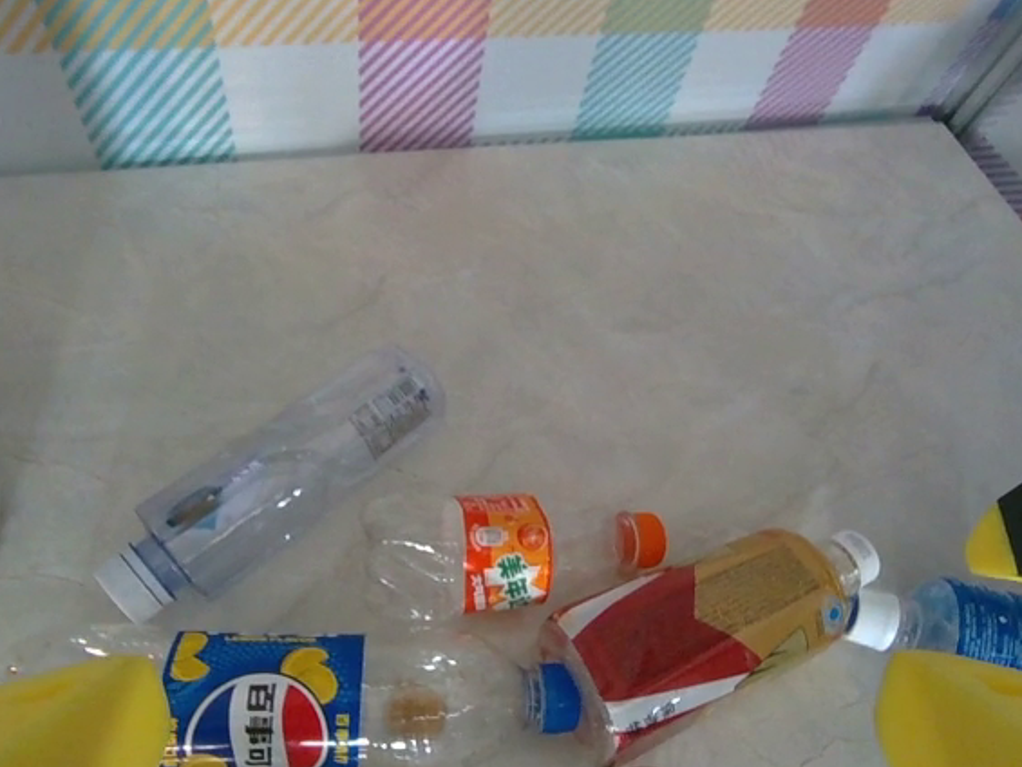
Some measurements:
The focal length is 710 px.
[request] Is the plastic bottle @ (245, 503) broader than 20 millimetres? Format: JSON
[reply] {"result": true}
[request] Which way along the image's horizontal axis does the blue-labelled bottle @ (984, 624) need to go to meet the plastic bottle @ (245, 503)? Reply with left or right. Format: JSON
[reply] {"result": "left"}
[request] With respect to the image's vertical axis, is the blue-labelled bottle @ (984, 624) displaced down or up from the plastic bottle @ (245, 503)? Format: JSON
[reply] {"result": "down"}
